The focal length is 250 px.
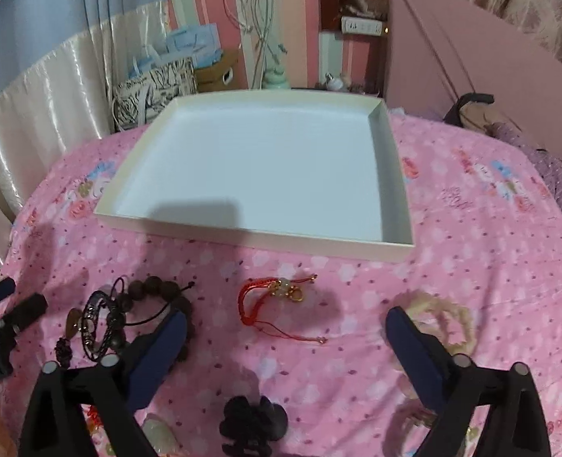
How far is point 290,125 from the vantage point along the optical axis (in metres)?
0.322

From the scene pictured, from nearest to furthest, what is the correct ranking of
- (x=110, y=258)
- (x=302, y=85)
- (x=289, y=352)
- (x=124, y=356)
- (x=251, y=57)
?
(x=124, y=356) → (x=289, y=352) → (x=110, y=258) → (x=251, y=57) → (x=302, y=85)

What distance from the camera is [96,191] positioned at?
28.5 cm

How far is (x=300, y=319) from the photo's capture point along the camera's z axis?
0.616ft

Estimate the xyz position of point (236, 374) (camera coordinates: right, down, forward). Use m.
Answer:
(-0.035, 0.112, 0.165)

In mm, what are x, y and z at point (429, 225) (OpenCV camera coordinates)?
(152, -4, 222)

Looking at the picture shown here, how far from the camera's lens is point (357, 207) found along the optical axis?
24.2 centimetres

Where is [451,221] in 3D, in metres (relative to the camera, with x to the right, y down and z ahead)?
(0.182, -0.009, 0.220)

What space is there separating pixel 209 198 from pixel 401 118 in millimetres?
301

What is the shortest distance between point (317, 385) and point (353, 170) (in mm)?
223

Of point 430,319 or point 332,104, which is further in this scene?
point 332,104

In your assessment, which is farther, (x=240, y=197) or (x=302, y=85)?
(x=302, y=85)

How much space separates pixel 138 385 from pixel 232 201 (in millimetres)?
212

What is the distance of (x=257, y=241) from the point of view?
212 mm

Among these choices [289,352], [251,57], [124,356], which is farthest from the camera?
[251,57]

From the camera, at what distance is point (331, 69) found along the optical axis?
82.1cm

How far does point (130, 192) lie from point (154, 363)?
0.892ft

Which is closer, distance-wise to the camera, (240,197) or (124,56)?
(240,197)

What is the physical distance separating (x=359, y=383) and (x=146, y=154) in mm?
370

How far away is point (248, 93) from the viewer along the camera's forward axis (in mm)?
330

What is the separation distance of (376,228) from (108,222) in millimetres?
294

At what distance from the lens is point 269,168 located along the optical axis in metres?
0.280

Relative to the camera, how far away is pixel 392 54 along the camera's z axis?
0.612 metres
